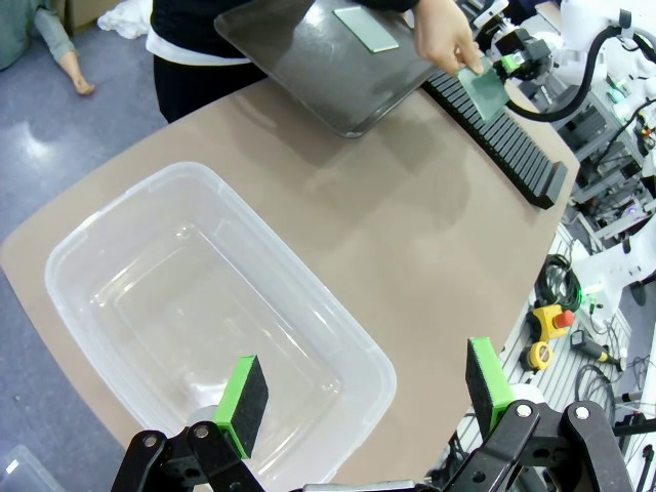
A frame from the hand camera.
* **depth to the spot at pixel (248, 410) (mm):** 119
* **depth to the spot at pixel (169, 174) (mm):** 352
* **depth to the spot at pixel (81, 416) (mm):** 1020
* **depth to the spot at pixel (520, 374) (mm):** 718
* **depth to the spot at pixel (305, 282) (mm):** 365
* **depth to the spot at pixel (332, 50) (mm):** 556
